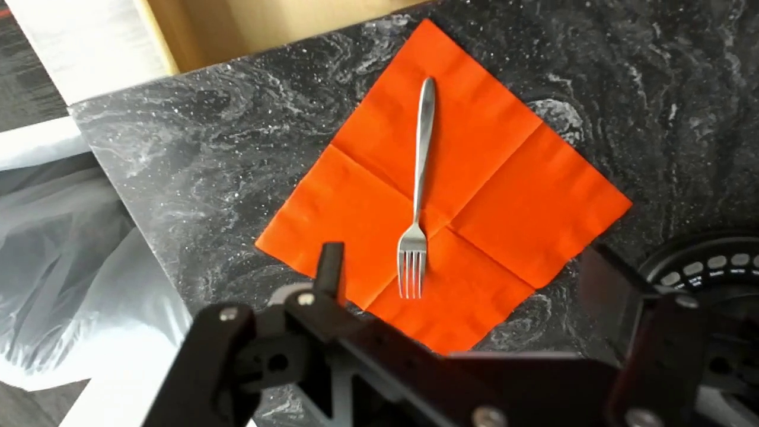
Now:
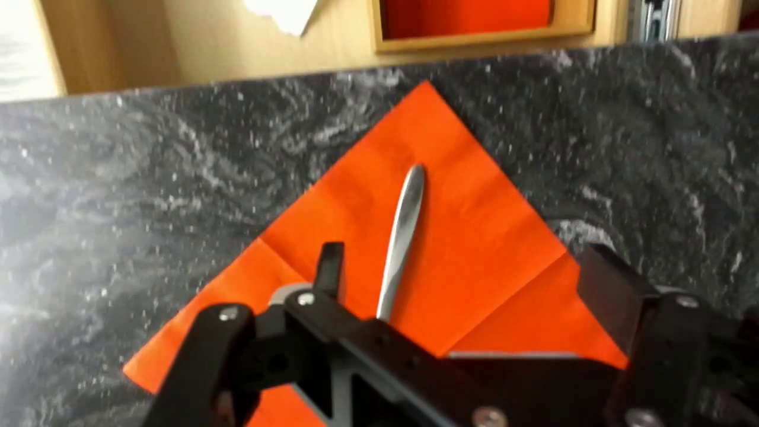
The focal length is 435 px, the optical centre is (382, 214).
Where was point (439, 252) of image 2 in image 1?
[452, 136]
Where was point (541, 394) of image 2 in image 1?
on the gripper
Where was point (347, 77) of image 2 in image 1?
[372, 24]
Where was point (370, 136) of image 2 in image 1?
[393, 63]
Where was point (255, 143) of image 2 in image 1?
[318, 80]
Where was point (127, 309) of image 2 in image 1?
[252, 204]
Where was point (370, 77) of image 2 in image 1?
[388, 22]
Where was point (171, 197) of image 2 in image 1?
[269, 125]
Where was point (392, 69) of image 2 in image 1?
[402, 13]
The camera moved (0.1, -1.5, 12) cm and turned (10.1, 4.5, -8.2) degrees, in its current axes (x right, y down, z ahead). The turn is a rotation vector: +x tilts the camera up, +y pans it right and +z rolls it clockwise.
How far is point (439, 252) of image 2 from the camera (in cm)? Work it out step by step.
Match in image 1: (452, 136)
Lens distortion: small
With the camera's turn undone = (452, 136) rotated by (-10.1, -4.5, 8.2) degrees = (421, 222)
Parallax in y = 222 − 252 = -30 px
Pixels from centre = 222 − 214 = 8 px
Depth = (focal length × move down − pixels from centre × move ahead) ÷ parallax = (435 × (-1.5) − 8 × 12) ÷ (-30) = (-652.5 − 96) ÷ (-30) = -748.5 ÷ (-30) = 24.9 cm
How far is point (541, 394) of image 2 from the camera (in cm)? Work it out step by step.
Match in image 1: it moves with the camera, so can't triangulate
Estimated depth ≈ 8.6 cm
